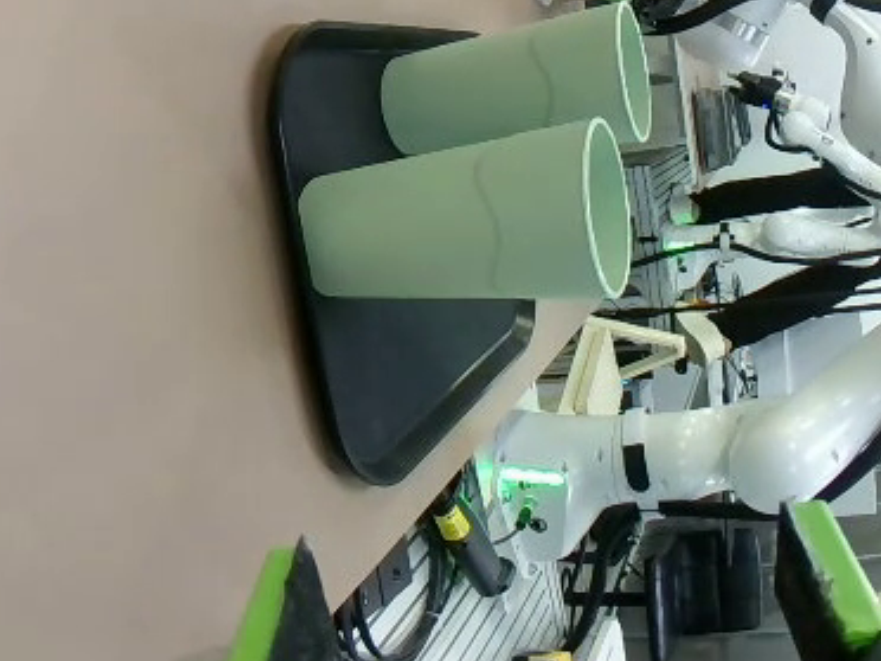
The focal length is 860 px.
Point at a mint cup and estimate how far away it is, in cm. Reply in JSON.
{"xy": [571, 67], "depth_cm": 46.0}
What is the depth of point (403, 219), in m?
0.389
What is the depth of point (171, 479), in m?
0.309
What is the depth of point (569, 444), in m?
0.848
